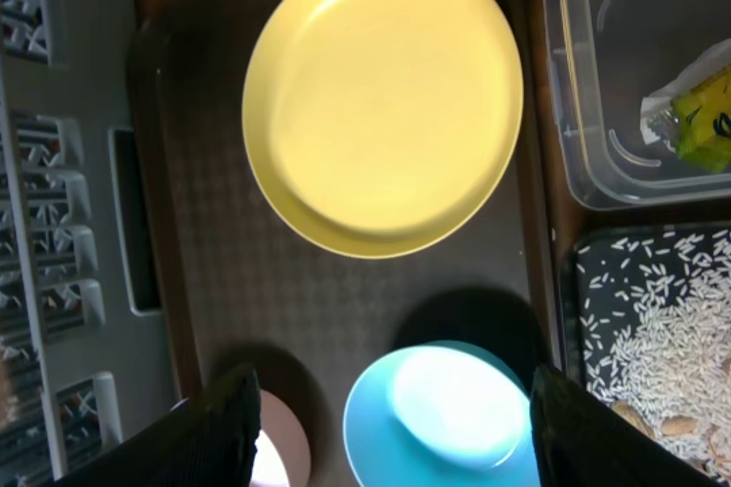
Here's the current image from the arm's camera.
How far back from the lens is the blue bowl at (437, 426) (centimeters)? 29.3
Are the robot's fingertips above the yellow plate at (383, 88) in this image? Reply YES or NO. NO
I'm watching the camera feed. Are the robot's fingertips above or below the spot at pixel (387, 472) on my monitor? above
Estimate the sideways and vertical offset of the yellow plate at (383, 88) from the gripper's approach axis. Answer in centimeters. 0.5 left, then 4.4 up
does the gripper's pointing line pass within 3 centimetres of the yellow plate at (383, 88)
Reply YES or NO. NO
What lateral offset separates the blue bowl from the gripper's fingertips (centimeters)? 3.1 right
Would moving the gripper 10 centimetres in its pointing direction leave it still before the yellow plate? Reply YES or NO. YES
